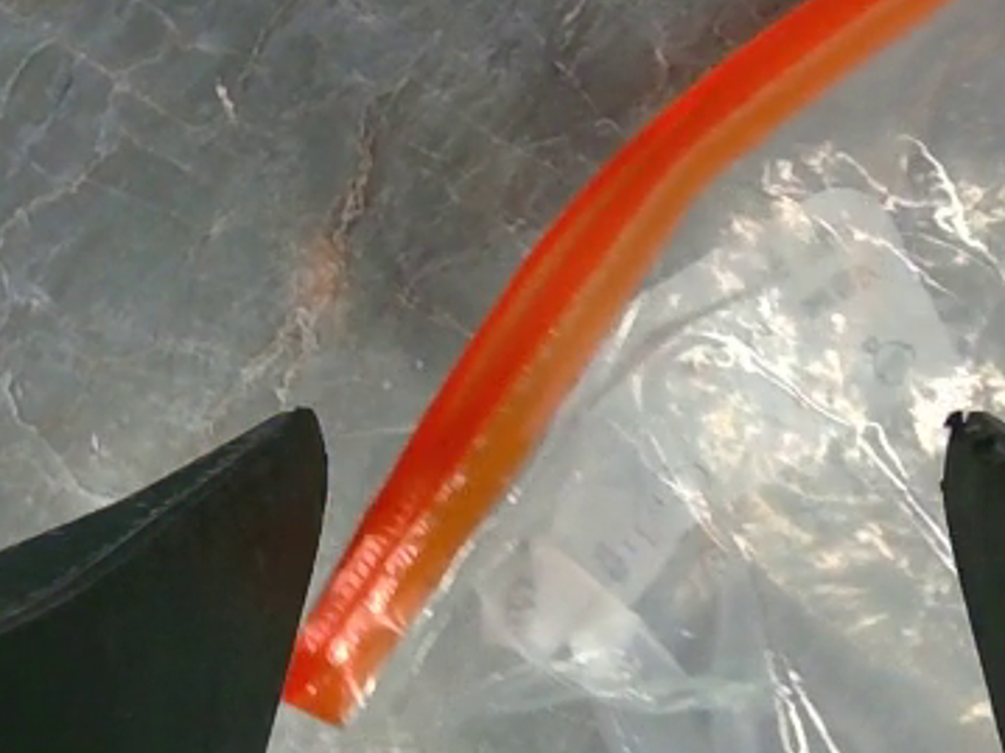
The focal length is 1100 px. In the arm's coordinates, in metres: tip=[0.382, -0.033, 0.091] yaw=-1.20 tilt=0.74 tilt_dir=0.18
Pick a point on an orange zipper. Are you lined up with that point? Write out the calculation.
Orange zipper: at (480, 432)
Where the gripper would land, going straight down: (564, 320)
Offset right in the picture ≈ -0.021 m
Offset up in the picture ≈ -0.002 m
Picture right, in the arm's axes = (cos(yaw), sin(yaw)) = (cos(-1.20), sin(-1.20)) = (0.362, -0.932)
Picture up, in the arm's axes = (-sin(yaw), cos(yaw)) = (0.932, 0.362)
Move = offset right × picture right + offset up × picture up = -0.021 × (0.362, -0.932) + (-0.002) × (0.932, 0.362) = (-0.009, 0.019) m
Goal = tip + move = (0.382, -0.033) + (-0.009, 0.019) = (0.373, -0.014) m
Distance to move = √((-0.009)² + 0.019²) = 0.021 m
Lined up (within 0.02 m)? 0.021 ≥ 0.02, so no
